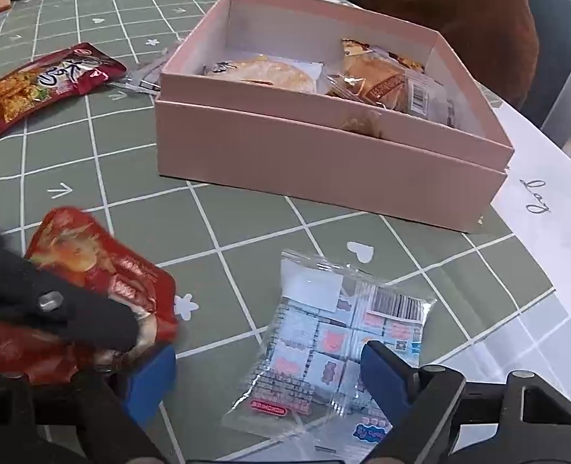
The actual distance between the surface at (141, 292) and the surface at (48, 342) is close to 43mm.
The segment joining the surface at (376, 0) and the surface at (492, 370) has a length of 1081mm.
Looking through the camera, the surface at (141, 292) is about 150mm away.
Between the surface at (376, 0) and the surface at (419, 76), the one more in the foreground is the surface at (419, 76).
Looking through the camera, the surface at (491, 303) is about 211mm away.
